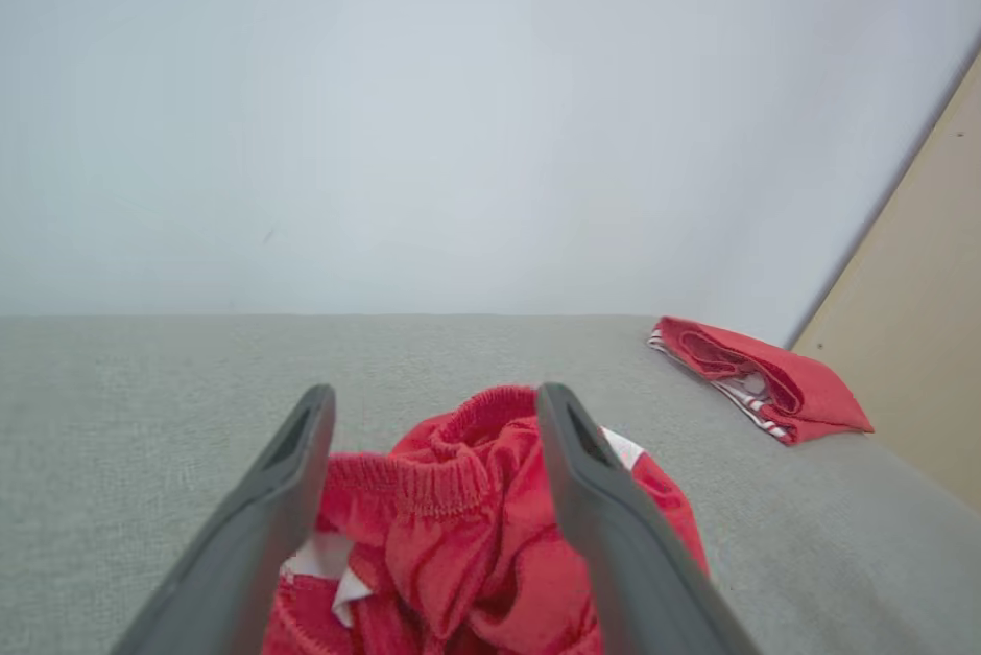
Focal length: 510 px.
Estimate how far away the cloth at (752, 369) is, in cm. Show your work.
Actual span ≈ 17.0 cm
Opposite edges: (675, 318), (844, 431)
Apparent span = √((844 - 675)² + (431 - 318)²) = 203 px
Distance = focal length · actual span / apparent span = 510 · 17.0 / 203 = 42.7 cm
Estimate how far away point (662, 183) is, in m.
0.74
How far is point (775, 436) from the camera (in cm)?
39.5
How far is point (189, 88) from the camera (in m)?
0.45
